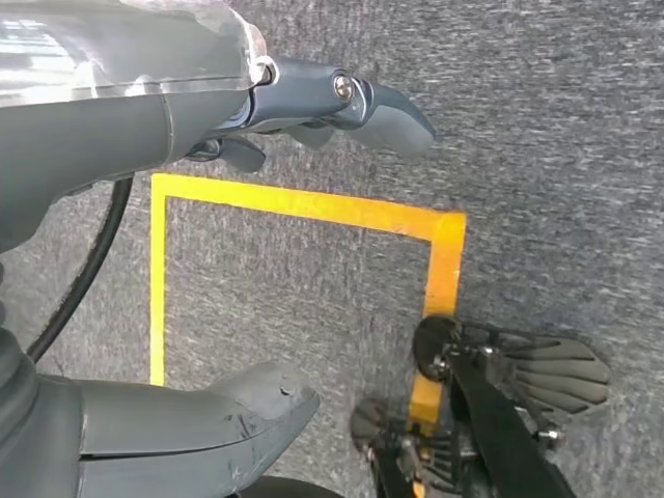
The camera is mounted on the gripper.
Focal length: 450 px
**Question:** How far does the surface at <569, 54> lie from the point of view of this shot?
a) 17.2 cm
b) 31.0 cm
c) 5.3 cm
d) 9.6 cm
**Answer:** b)

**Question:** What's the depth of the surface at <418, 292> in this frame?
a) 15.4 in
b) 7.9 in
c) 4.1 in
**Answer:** a)

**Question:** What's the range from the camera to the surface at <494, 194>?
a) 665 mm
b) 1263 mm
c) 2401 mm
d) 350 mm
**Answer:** d)

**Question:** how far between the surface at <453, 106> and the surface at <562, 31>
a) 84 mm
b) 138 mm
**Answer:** a)

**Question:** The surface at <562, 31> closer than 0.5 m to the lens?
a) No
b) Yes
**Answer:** b)

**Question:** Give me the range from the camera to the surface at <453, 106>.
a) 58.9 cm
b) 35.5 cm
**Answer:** b)

